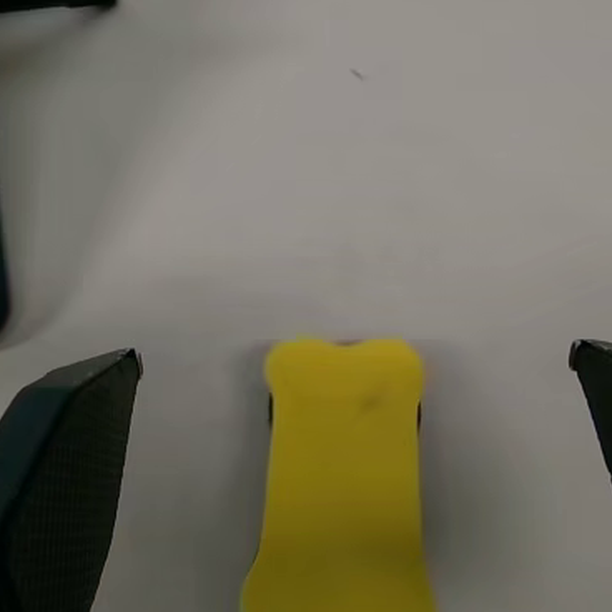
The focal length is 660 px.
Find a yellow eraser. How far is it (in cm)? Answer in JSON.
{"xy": [338, 587], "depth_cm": 12.2}
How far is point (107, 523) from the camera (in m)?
0.087
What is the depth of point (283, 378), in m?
0.137
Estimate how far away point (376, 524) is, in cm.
12.6
